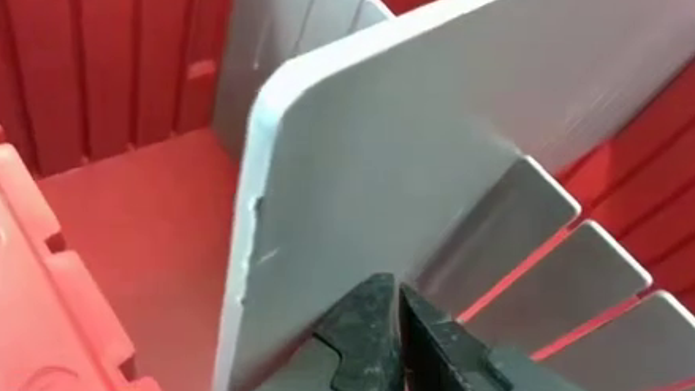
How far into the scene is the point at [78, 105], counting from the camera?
Somewhere near 11.1 in.

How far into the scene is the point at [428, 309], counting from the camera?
Somewhere near 3.4 in.

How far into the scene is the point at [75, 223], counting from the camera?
Somewhere near 11.6 in.

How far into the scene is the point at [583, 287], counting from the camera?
Somewhere near 7.5 in.

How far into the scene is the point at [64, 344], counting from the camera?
Somewhere near 3.5 in.

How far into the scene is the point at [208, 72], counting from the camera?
Somewhere near 13.0 in.

